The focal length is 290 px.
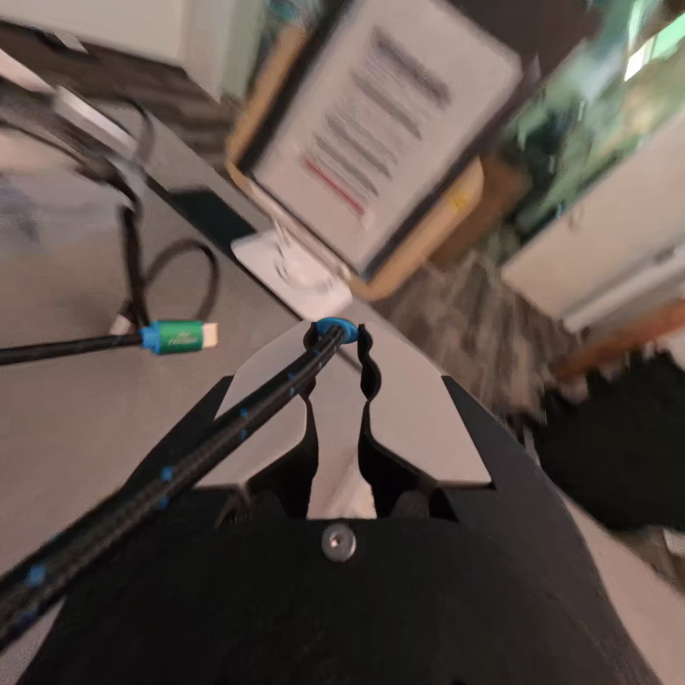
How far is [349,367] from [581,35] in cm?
51.9

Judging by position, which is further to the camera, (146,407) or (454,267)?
(454,267)

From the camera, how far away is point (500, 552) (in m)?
0.05

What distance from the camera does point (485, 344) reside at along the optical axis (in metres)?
2.38

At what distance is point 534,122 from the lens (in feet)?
15.25

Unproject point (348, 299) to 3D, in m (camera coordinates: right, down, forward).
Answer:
(0.014, -0.093, 0.627)

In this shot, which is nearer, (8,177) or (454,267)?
(8,177)

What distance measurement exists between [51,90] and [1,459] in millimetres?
296

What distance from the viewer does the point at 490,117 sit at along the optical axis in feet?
1.11

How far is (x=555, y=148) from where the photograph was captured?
4.72m

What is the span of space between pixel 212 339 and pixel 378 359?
0.17 m

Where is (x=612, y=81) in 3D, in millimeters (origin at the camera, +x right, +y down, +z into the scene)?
(3653, -3532, 3890)

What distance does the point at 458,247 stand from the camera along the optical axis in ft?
8.40

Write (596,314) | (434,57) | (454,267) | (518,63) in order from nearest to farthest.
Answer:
(518,63), (434,57), (454,267), (596,314)

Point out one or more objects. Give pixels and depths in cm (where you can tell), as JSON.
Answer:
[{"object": "white table", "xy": [74, 426], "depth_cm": 29.0}, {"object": "braided black-and-blue HDMI cable", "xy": [222, 426]}]

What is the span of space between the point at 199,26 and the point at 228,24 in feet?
1.04

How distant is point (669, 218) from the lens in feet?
9.05

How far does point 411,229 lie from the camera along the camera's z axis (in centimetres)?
39.9
